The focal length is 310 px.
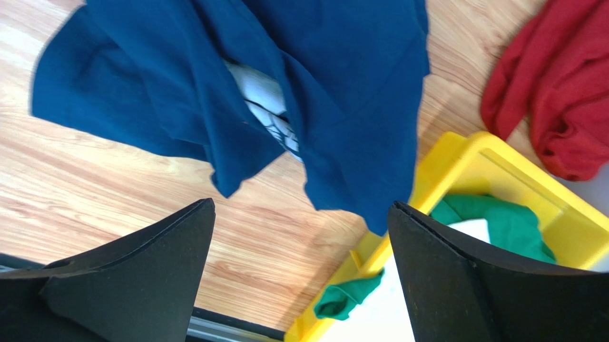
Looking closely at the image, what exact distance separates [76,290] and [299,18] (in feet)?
0.753

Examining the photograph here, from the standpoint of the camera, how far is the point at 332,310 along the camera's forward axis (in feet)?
1.006

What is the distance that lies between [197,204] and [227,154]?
10.7cm

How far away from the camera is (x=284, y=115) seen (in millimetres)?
222

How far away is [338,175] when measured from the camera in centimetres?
22.2

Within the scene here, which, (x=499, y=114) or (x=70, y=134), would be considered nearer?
(x=70, y=134)

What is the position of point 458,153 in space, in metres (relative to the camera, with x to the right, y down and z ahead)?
(0.143, -0.015, 0.277)

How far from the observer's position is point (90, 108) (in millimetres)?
234

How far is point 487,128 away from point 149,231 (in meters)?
0.348

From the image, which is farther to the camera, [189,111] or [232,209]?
[232,209]

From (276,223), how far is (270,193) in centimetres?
4.0

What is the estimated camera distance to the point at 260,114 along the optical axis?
22.1 cm

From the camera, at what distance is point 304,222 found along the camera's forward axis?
0.352 meters

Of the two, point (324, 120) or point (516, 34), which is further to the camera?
point (516, 34)

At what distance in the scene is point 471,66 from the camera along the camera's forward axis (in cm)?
30.1

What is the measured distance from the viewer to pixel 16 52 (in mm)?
245

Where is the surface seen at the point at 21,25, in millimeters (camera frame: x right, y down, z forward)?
(-218, -113, 238)
